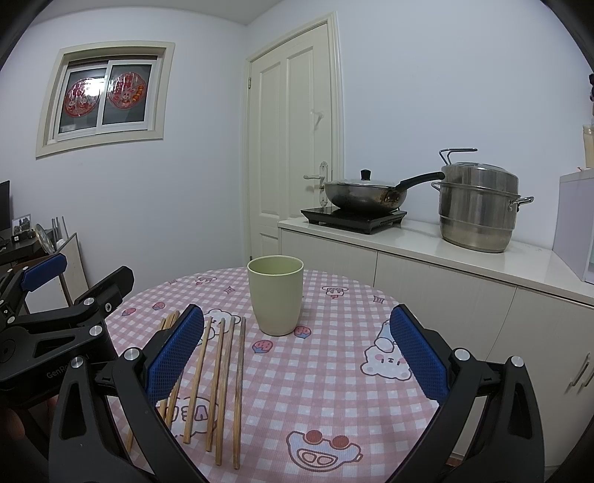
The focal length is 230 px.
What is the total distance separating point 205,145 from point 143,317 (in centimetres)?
152.4

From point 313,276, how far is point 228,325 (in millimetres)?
244

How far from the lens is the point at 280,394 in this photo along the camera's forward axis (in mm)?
209

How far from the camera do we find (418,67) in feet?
2.291

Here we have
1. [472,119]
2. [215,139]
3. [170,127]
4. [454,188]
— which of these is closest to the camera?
[454,188]

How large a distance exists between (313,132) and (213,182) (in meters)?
0.861

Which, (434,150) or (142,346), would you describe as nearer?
(142,346)

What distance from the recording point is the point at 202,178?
157.4cm

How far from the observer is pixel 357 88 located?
95.2cm

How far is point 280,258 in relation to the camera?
1.144 ft

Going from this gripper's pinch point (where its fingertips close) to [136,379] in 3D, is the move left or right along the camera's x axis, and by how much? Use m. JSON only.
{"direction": "left", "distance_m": 0.053}

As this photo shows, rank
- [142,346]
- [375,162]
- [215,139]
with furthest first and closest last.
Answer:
[215,139] → [375,162] → [142,346]

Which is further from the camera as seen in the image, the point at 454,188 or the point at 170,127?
the point at 170,127

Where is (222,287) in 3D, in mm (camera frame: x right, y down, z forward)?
(-158, 96, 468)

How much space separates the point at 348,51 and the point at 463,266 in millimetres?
1207

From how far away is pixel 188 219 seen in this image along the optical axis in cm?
156.7

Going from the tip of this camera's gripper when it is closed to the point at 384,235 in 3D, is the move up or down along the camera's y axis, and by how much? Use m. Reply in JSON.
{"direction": "up", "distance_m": 0.056}

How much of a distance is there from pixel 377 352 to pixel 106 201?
5.428 feet

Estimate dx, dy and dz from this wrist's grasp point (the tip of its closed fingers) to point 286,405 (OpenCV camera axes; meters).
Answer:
(-0.011, 0.132, 0.065)

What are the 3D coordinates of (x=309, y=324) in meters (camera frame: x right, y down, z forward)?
(0.021, 0.129, 0.343)

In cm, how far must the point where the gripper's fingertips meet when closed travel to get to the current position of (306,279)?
38.3

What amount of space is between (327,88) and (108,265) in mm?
1789

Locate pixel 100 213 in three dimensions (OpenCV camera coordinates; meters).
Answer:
(-1.289, -0.192, 1.093)

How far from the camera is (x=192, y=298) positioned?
1.345 feet

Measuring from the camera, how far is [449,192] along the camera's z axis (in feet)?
1.799

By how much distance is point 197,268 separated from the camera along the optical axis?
169.2cm

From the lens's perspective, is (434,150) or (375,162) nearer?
(434,150)
